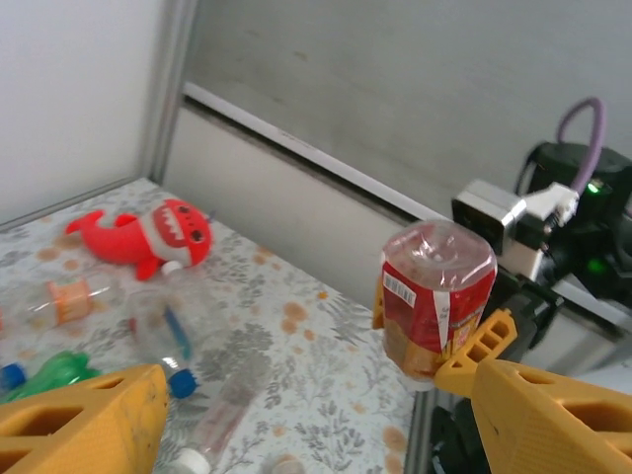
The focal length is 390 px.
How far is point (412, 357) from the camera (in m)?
0.26
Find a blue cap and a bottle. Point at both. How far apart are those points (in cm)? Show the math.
Blue cap: pixel (183, 384), depth: about 47.8 cm
Bottle: pixel (161, 333), depth: about 51.7 cm
Gap across the image: about 6.8 cm
Depth gap = 51.7 - 47.8 = 3.9 cm
Straight-line distance = sqrt(gap across the image^2 + depth gap^2) = sqrt(6.8^2 + 3.9^2) = 7.8 cm
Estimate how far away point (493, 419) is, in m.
0.08
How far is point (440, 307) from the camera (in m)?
0.22
